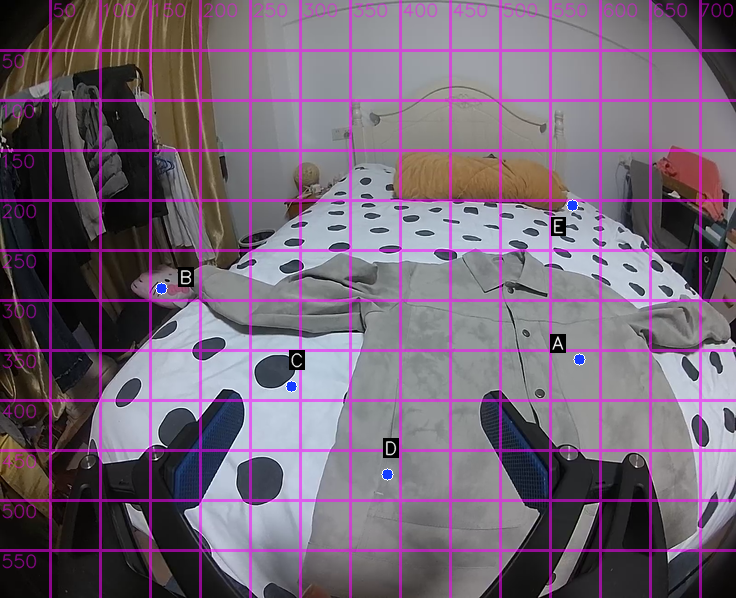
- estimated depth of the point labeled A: 34 centimetres
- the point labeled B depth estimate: 113 centimetres
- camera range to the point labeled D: 25 centimetres
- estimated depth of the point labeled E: 106 centimetres
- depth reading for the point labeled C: 37 centimetres
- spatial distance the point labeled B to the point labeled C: 120 centimetres
